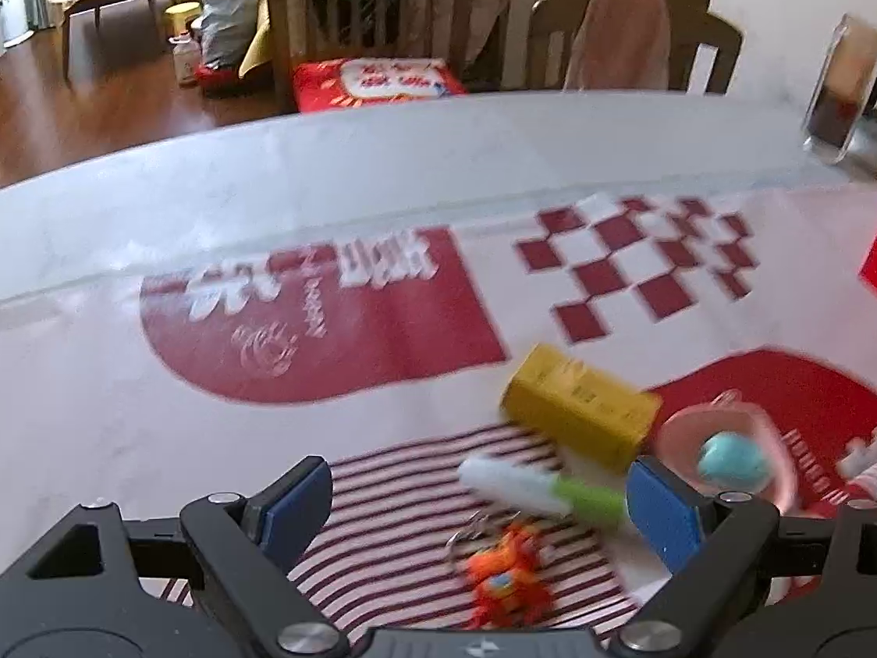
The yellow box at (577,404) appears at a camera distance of 274 mm.
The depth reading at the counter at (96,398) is 278 mm.
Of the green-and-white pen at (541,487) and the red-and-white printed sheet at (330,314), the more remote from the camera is the red-and-white printed sheet.
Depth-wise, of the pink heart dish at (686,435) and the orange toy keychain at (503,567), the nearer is the orange toy keychain.
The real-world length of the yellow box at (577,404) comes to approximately 72 mm.
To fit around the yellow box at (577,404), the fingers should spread 42 mm.
